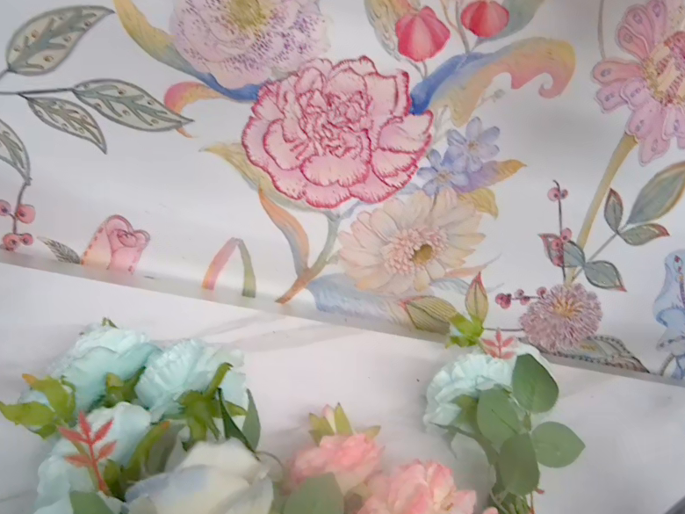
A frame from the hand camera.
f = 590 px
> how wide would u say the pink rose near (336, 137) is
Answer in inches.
5.4 inches
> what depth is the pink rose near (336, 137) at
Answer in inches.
19.9 inches
